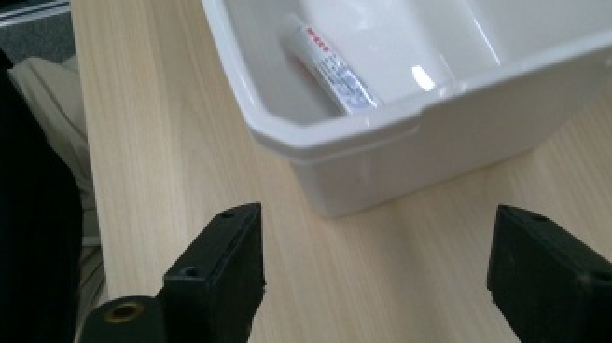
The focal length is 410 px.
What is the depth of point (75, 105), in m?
0.372
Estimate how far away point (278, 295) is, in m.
0.240
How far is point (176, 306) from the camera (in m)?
0.069
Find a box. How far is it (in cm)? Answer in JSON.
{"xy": [484, 54], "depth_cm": 27.8}
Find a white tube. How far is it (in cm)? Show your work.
Location: (306, 43)
Edge pixels: (314, 76), (338, 55)
Apparent size = sqrt((338 - 314)**2 + (76 - 55)**2) = 32 px
True size ~ 2.0 cm
Depth = focal length * true size / apparent size = 410 * 2.0 / 32 = 25.6 cm
